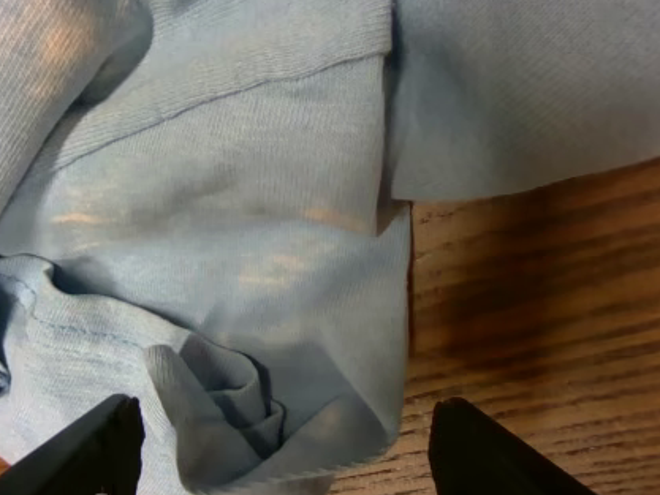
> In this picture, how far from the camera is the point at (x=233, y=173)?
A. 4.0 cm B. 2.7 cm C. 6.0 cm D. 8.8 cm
D
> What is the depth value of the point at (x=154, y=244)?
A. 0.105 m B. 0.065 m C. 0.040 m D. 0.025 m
A
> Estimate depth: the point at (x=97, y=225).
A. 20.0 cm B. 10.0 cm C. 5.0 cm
B
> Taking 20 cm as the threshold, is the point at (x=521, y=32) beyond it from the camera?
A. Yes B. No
B
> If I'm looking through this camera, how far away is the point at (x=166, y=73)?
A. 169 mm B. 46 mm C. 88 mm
C
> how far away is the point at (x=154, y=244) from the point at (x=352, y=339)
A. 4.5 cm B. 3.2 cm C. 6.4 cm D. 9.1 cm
A
